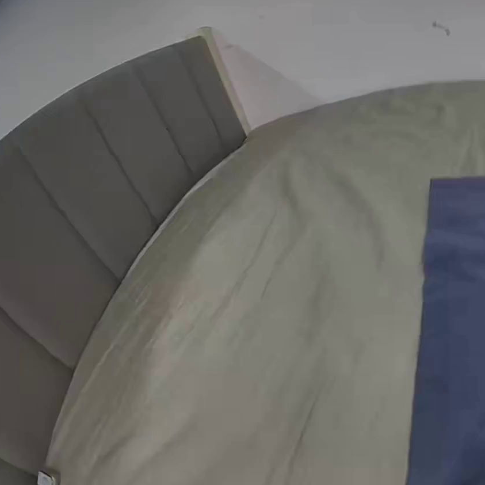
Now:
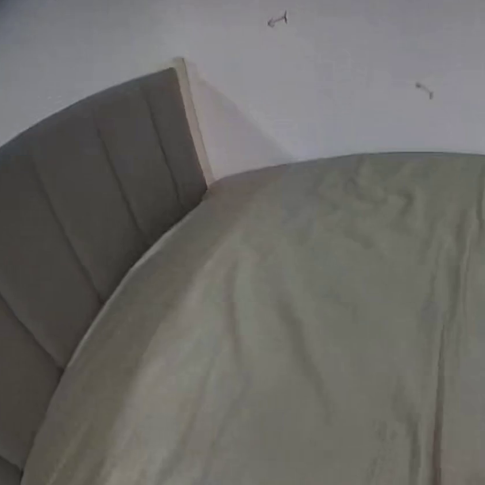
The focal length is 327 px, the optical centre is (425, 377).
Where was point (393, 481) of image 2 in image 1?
[448, 268]
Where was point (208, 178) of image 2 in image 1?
[245, 128]
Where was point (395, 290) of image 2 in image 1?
[437, 158]
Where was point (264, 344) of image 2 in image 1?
[320, 203]
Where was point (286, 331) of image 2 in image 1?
[340, 193]
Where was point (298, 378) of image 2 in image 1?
[354, 216]
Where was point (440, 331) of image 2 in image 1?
[481, 177]
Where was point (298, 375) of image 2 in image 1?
[354, 215]
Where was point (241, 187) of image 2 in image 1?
[280, 127]
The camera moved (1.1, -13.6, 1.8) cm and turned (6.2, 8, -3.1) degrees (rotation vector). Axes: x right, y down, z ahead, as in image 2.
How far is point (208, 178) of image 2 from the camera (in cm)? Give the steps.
Same point in image 1: (245, 128)
Lens distortion: too large to triangulate
Depth ≈ 63.9 cm
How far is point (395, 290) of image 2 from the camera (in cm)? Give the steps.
Same point in image 1: (437, 158)
Lens distortion: too large to triangulate
Depth ≈ 35.9 cm
